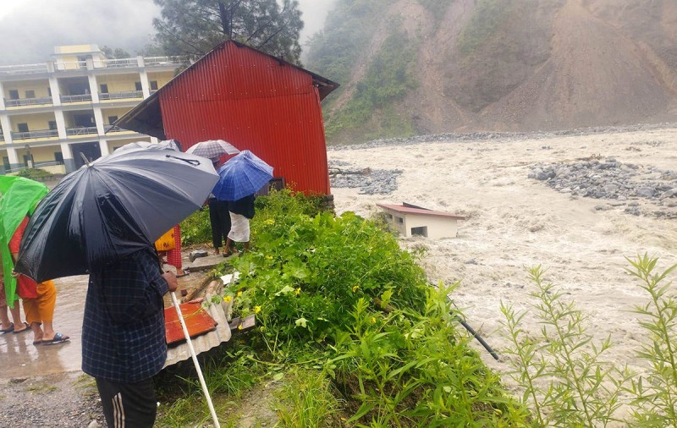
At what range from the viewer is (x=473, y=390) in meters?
3.24

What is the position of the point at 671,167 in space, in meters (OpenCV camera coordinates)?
(12.60, -1.78, 16.45)

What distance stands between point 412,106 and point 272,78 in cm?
3784

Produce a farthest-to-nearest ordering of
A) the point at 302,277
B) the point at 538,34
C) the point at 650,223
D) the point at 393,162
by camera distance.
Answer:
1. the point at 538,34
2. the point at 393,162
3. the point at 650,223
4. the point at 302,277

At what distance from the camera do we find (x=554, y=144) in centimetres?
2553

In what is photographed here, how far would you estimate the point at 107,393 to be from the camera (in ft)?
8.14

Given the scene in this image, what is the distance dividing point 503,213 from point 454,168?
8.32 m

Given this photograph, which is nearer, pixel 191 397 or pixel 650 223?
pixel 191 397

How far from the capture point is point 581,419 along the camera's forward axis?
7.61 ft

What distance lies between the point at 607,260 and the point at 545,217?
3.48 metres

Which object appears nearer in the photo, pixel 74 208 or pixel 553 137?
pixel 74 208

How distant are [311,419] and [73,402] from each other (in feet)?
6.84

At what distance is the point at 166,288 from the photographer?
2.50 meters

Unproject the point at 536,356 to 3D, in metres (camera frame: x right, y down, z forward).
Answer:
(2.62, 1.89, 5.75)

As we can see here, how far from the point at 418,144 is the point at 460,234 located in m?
21.9

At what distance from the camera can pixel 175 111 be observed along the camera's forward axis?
10.1m

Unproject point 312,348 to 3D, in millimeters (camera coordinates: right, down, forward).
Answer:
(-227, 1188, 3826)

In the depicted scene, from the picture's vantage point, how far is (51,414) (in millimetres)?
3373

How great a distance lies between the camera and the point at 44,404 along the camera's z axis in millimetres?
3506

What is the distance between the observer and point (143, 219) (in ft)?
7.92

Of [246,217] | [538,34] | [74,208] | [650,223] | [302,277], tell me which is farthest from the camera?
[538,34]

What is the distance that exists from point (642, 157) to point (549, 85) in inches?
1041

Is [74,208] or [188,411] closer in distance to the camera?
[74,208]
